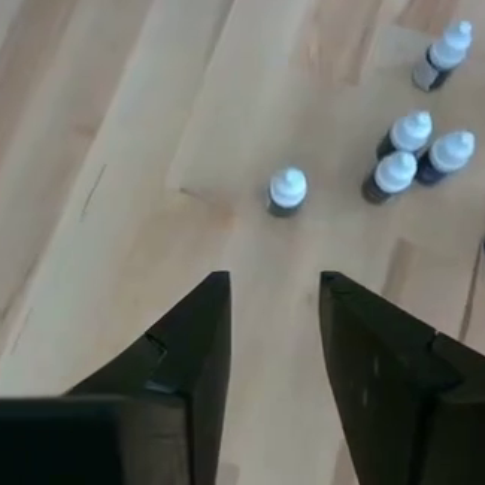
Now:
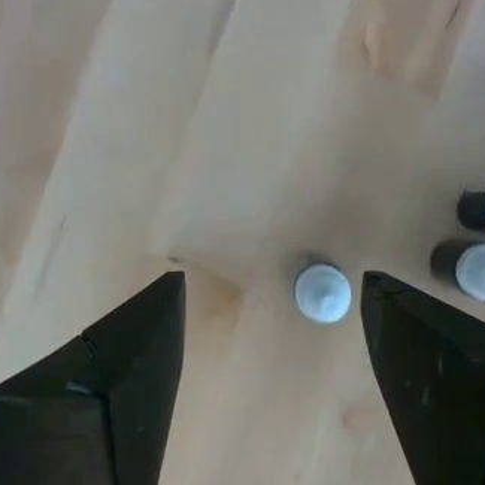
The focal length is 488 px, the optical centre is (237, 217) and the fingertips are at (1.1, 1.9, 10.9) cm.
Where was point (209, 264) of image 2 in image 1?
[209, 193]
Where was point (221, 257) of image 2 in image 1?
[217, 188]
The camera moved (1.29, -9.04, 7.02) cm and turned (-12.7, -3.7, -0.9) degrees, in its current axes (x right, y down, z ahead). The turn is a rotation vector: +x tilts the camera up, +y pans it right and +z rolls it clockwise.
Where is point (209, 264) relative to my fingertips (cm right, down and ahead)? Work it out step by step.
Same point in image 1: (209, 193)
Lens distortion: small
Corrected for the turn = (209, 193) rotated by (12.7, 3.7, 0.9) degrees = (241, 81)
Parallax in y = 81 - 264 = -183 px
Pixels from centre = 81 - 217 = -136 px
Depth = (focal length · move down - pixels from centre · move ahead) / parallax = (488 · (-9.04) - (-136) · 7.02) / (-183) = (-4411.52 - (-954.72)) / (-183) = -3456.8 / (-183) = 18.9 cm
Right of the camera = (x - centre x) · depth / focal length = (209 - 237) · 18.9 / 488 = -1.1 cm
Down from the camera = (y - centre y) · depth / focal length = (264 - 217) · 18.9 / 488 = 1.8 cm
From the fingertips = (right, down, depth) - fingertips = (-1.1, 1.8, 18.9) - (1.1, 1.9, 10.9) = (-2.2, -0.1, 8.0) cm
If I closed now, would that point be between the fingertips? no
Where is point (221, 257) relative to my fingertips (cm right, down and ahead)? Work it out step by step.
Same point in image 1: (217, 188)
Lens distortion: small
Corrected for the turn = (217, 188) rotated by (12.7, 3.7, 0.9) degrees = (250, 76)
Parallax in y = 76 - 257 = -181 px
Pixels from centre = 76 - 217 = -141 px
Depth = (focal length · move down - pixels from centre · move ahead) / parallax = (488 · (-9.04) - (-141) · 7.02) / (-181) = (-4411.52 - (-989.82)) / (-181) = -3421.7 / (-181) = 18.9 cm
Right of the camera = (x - centre x) · depth / focal length = (221 - 237) · 18.9 / 488 = -0.6 cm
Down from the camera = (y - centre y) · depth / focal length = (257 - 217) · 18.9 / 488 = 1.5 cm
From the fingertips = (right, down, depth) - fingertips = (-0.6, 1.5, 18.9) - (1.1, 1.9, 10.9) = (-1.7, -0.4, 8.0) cm
If I closed now, would that point be between the fingertips? no
